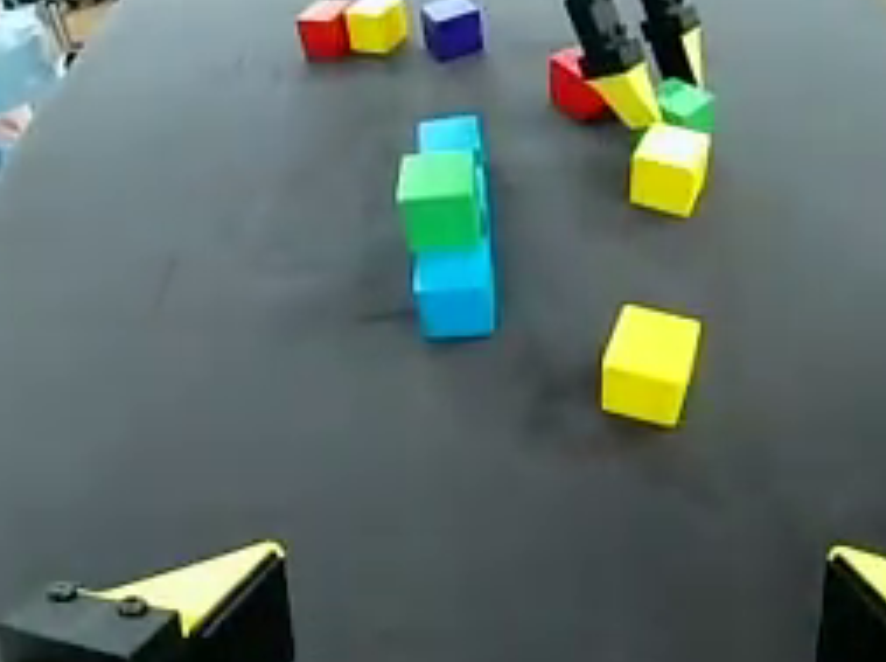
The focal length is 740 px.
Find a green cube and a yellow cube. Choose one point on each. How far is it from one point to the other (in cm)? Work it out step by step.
Green cube: at (435, 194), depth ≈ 28.5 cm
Yellow cube: at (653, 345), depth ≈ 27.0 cm
Gap in the image plane ≈ 10.1 cm
Depth gap = 28.5 - 27.0 = 1.5 cm
Distance = sqrt(gap in the image plane^2 + depth gap^2) = sqrt(10.1^2 + 1.5^2) = 10.2 cm
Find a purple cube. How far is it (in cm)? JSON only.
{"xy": [453, 19], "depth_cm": 44.8}
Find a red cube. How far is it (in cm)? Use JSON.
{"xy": [320, 26], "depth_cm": 46.3}
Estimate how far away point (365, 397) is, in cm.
29.3
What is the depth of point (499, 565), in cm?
24.4
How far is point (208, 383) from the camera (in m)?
0.298
